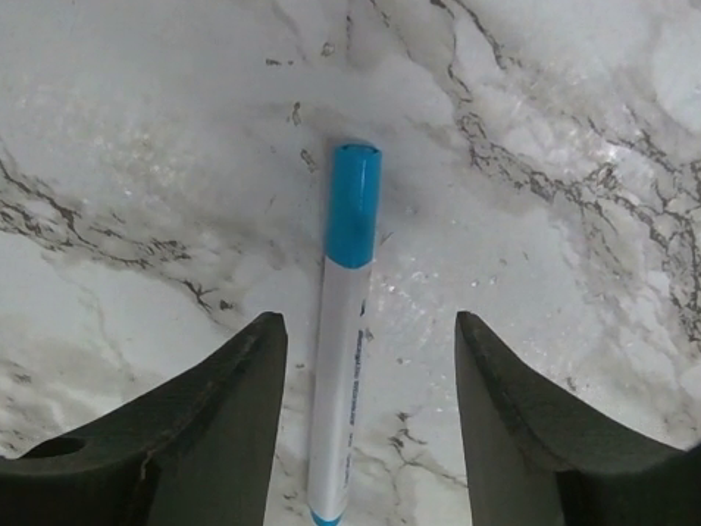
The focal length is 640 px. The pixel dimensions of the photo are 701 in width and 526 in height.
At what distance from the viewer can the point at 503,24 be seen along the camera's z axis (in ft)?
0.508

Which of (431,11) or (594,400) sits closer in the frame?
(431,11)

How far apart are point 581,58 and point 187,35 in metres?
0.099

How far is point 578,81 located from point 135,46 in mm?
111

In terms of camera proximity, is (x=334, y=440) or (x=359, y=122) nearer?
(x=359, y=122)

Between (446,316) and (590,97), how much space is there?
74 mm

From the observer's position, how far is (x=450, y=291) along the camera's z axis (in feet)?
0.605

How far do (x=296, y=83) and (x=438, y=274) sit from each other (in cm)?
6.6

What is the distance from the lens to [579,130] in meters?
0.167

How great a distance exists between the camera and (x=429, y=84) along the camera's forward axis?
160mm

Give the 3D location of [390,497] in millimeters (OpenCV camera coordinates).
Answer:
(14, 78, 214)

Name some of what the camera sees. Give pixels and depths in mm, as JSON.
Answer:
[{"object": "worktop", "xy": [681, 106], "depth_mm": 166}, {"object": "blue-capped pen", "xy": [341, 326], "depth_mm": 178}]

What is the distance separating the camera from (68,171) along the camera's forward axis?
16.4cm

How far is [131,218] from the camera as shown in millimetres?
170

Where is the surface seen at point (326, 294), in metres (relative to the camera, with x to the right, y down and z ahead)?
(-0.006, 0.009, 0.178)

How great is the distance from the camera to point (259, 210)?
0.171 meters

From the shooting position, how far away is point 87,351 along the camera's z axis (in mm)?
185

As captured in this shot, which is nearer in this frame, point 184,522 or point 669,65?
point 184,522
